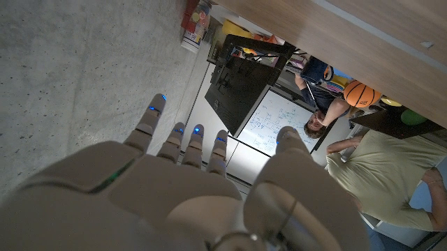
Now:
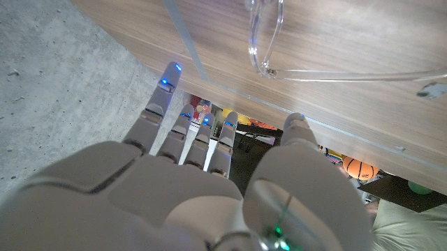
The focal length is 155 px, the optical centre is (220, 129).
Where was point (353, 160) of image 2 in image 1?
[356, 87]
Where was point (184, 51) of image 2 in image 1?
out of view
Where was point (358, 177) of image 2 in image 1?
[356, 104]
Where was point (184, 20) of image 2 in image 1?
out of view
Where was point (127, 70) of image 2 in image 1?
out of view
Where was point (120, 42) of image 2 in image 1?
out of view
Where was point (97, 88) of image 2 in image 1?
out of view
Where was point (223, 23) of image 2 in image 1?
out of view
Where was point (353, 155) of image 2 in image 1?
[361, 75]
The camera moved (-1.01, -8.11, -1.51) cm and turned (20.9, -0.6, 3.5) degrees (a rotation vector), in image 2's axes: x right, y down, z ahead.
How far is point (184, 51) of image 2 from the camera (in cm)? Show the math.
In image 1: out of view, so can't triangulate
Depth ~ 28.0 cm
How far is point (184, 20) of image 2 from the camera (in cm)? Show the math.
In image 1: out of view, so can't triangulate
Depth ~ 19.4 cm
